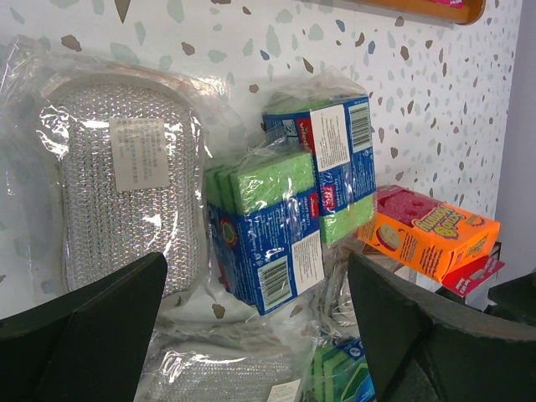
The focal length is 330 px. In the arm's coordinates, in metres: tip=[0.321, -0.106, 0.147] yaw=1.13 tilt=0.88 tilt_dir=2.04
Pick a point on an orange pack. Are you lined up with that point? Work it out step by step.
Orange pack: at (427, 234)
Spot straight below the gripper: (185, 222)
Gap right in the image ≈ 0.234 m
Gap up in the image ≈ -0.038 m
Image right, in the arm's axes = (cos(yaw), sin(yaw)) = (cos(1.13), sin(1.13)) = (0.427, 0.904)
Image up, in the arm's axes = (-sin(yaw), cos(yaw)) = (-0.904, 0.427)
Move = gap right · image right + gap up · image up = 0.234 · (0.427, 0.904) + (-0.038) · (-0.904, 0.427) = (0.134, 0.195) m
Goal = tip + move = (0.321, -0.106) + (0.134, 0.195) = (0.455, 0.089) m
Distance to move = √(0.134² + 0.195²) = 0.237 m
Lined up (within 0.02 m)? 0.237 ≥ 0.02, so no
